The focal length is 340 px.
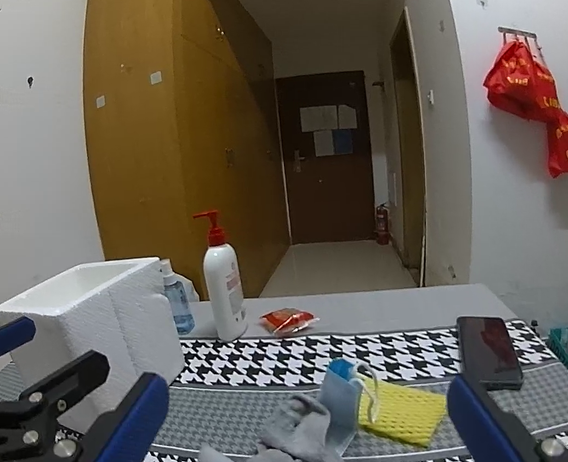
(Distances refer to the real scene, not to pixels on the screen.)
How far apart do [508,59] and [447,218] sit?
2.906 feet

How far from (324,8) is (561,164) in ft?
9.212

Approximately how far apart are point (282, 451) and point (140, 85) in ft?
5.647

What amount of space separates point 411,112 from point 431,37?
46.41 inches

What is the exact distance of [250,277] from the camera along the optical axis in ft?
8.200

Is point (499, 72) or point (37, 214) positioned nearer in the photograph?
point (499, 72)

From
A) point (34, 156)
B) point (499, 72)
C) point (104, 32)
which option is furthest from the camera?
point (104, 32)

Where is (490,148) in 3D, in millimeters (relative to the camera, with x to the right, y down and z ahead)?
(834, -371, 1170)

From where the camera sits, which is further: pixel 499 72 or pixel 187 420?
pixel 499 72

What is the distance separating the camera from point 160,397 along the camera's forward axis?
97mm

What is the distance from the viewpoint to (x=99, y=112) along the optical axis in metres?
1.550

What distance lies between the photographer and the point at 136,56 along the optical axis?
1.455 metres

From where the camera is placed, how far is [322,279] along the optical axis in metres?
2.881

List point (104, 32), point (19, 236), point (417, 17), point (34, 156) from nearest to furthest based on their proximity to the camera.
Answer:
point (19, 236) → point (34, 156) → point (104, 32) → point (417, 17)

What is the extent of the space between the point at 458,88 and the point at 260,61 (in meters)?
2.463

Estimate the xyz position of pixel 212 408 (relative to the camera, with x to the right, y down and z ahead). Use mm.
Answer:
(-87, 202, 345)

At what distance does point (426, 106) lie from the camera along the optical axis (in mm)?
1794

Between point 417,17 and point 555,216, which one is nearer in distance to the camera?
point 555,216

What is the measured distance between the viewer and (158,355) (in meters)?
0.380

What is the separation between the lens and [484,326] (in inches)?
15.99

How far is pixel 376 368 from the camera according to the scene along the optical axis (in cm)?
38.0

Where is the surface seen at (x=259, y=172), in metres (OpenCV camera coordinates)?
(-0.220, -0.525, 2.985)

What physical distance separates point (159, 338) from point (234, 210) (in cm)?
189.9
